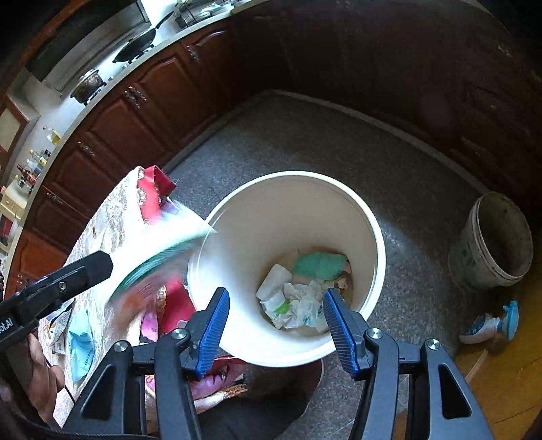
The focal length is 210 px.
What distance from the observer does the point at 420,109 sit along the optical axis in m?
0.57

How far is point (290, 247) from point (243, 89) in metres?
1.36

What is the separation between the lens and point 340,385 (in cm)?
50.5

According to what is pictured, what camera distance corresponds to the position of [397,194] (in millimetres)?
708

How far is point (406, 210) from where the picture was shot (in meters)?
0.67

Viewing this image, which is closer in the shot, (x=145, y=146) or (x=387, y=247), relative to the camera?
(x=387, y=247)

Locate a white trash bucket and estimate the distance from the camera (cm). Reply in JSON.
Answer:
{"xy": [374, 237], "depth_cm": 23.3}

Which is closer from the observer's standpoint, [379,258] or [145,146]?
[379,258]

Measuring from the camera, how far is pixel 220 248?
1.147 ft

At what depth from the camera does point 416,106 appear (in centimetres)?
57.6

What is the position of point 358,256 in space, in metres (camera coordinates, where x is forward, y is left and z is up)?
(0.339, -0.148, -0.030)

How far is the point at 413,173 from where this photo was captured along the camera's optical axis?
713 mm

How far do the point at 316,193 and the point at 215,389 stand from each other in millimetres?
297

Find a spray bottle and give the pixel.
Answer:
(488, 325)

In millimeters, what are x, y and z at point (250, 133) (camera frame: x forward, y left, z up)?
(1184, 138, 659)

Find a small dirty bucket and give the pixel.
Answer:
[495, 240]

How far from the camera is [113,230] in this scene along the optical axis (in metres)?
0.28

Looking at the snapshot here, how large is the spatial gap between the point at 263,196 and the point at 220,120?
1.28m

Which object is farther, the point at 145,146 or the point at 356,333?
the point at 145,146
